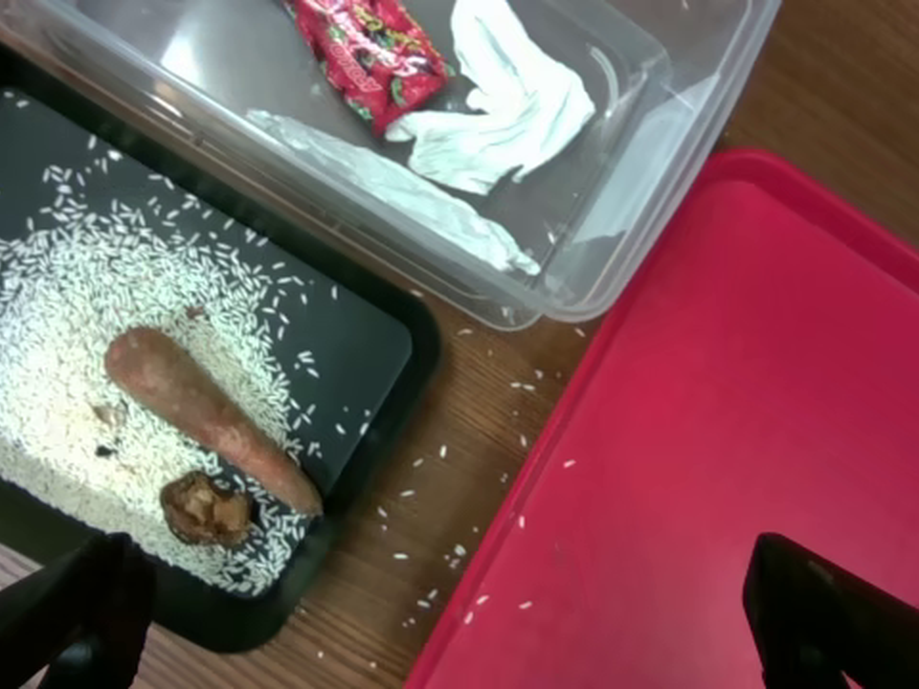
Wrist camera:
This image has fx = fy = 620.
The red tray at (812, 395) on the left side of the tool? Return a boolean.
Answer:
false
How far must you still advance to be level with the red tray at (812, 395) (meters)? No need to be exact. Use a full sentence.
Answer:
The gripper's remaining advance to be level with the red tray at (812, 395) is 0.25 m.
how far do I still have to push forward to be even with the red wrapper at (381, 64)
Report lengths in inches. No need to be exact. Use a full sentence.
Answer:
The red wrapper at (381, 64) lies ahead of the gripper tips, along the gripper axis, by 11 in.
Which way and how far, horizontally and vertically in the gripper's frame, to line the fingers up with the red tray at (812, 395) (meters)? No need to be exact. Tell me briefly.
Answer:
You'd move 0.22 m right and 0.11 m down.
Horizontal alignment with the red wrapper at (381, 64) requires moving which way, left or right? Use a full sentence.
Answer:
The red wrapper at (381, 64) is positioned to the gripper's left.
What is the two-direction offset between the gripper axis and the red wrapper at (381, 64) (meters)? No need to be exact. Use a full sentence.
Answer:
It's 0.03 m left and 0.06 m up in the gripper's frame.
